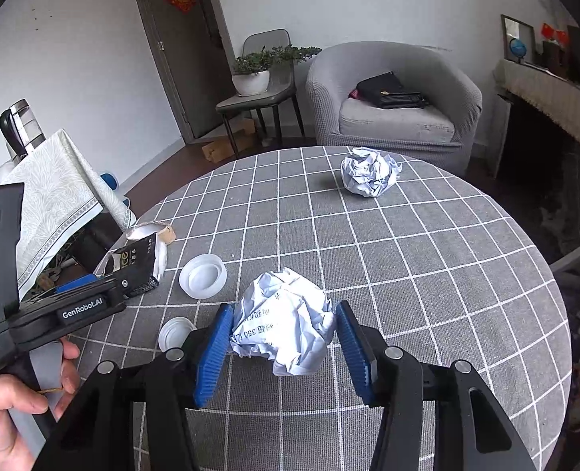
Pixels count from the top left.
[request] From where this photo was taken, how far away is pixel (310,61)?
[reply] I'd say 1227 millimetres.
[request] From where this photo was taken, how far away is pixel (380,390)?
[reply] I'd say 60 millimetres.
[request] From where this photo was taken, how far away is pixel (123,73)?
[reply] I'd say 1364 millimetres.
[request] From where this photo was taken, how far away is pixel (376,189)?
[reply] I'd say 223 millimetres.
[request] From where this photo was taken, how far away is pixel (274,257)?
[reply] I'd say 201 millimetres.
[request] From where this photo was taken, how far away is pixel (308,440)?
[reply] I'd say 98 millimetres.
